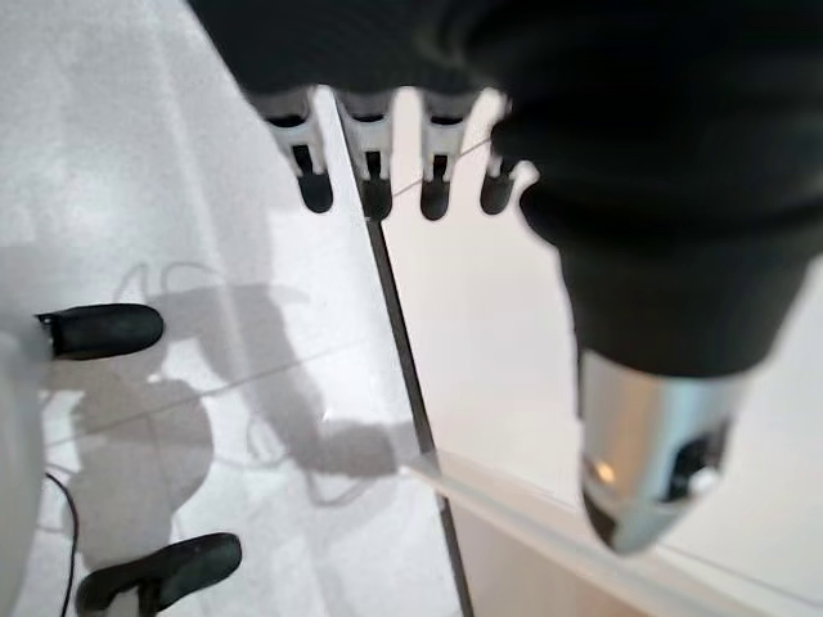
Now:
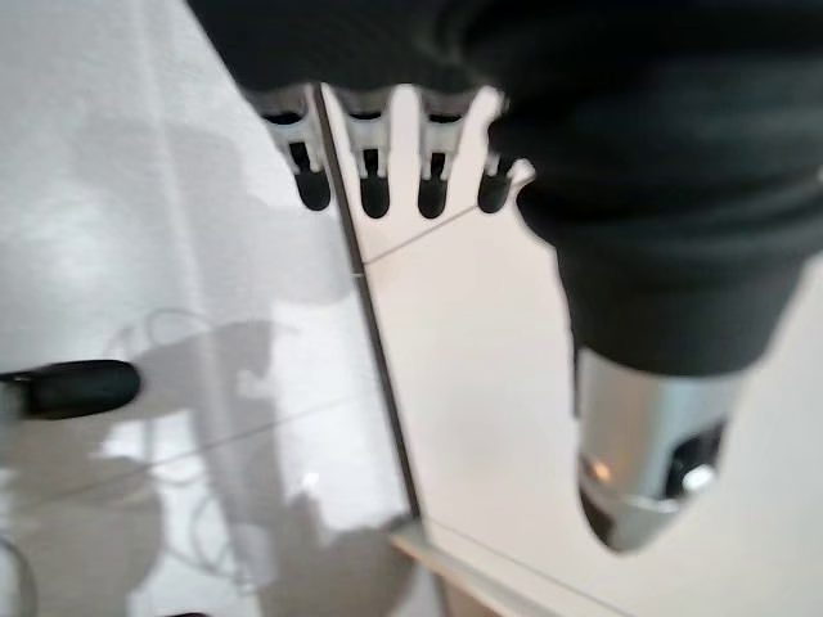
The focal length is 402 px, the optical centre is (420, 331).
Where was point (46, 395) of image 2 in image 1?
[73, 335]
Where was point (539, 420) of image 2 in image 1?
[548, 356]
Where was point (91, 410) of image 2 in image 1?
[119, 351]
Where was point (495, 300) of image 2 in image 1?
[508, 238]
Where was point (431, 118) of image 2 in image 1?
on the gripper
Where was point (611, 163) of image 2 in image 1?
on the gripper
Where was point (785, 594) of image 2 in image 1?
[777, 507]
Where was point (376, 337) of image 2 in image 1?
[386, 282]
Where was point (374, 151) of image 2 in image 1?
on the gripper
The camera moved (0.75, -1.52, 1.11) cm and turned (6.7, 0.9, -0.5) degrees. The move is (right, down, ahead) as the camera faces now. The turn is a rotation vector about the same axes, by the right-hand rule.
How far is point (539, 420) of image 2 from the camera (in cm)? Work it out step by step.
Match in image 1: (548, 356)
Lens distortion: small
Corrected for the turn = (548, 356) rotated by (-6.7, -0.9, 0.5) degrees = (542, 405)
Parallax in y = 405 − 420 = -15 px
Pixels from centre = 405 − 331 = 74 px
Depth = (focal length × move down − pixels from centre × move ahead) ÷ parallax = (402 × (-1.52) − 74 × 1.11) ÷ (-15) = (-611.04 − 82.14) ÷ (-15) = -693.18 ÷ (-15) = 46.2 cm
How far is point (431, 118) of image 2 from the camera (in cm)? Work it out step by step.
Match in image 1: it moves with the camera, so can't triangulate
Depth ≈ 13.2 cm
